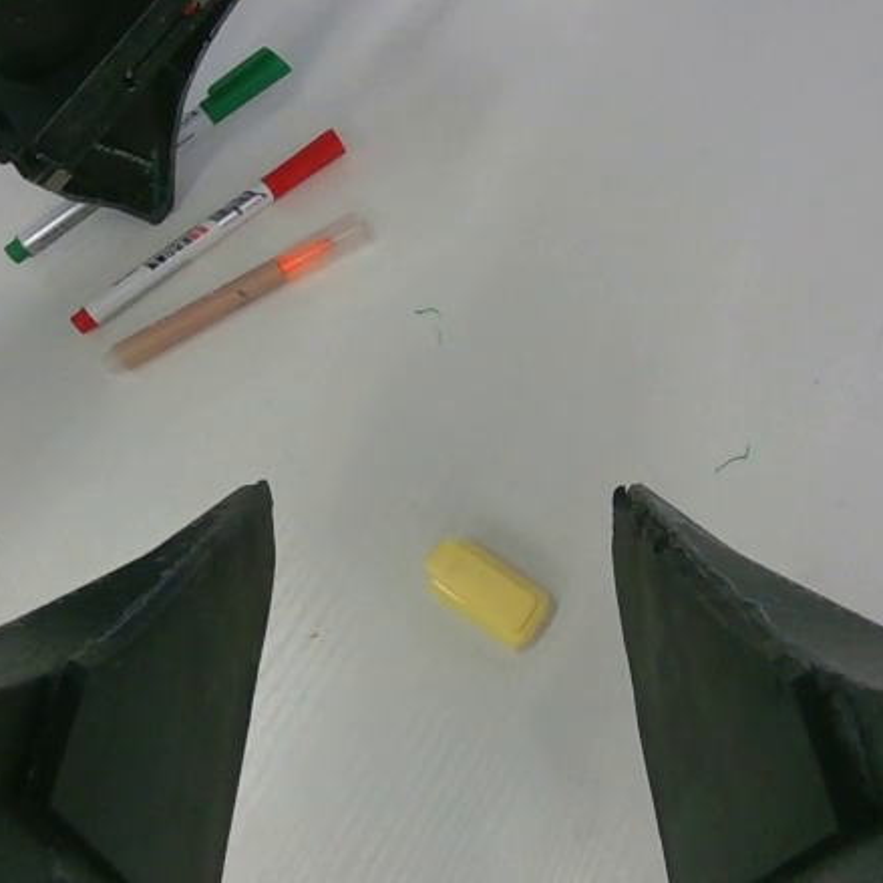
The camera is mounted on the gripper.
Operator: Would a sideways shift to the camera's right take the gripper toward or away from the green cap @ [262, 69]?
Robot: away from
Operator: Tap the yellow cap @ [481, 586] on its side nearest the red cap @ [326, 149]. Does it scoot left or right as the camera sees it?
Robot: right
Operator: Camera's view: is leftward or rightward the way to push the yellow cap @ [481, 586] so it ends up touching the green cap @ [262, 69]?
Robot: leftward
